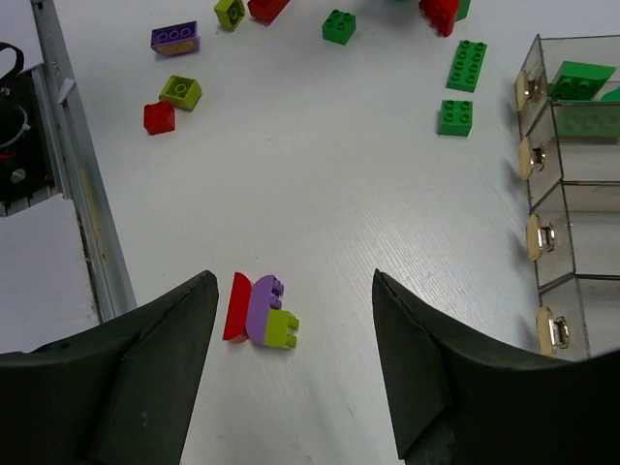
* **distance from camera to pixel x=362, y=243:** 38.2 cm
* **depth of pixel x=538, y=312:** 30.9 cm
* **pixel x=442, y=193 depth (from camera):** 38.8 cm
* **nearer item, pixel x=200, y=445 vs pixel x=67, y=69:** Pixel x=200, y=445
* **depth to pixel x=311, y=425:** 33.0 cm
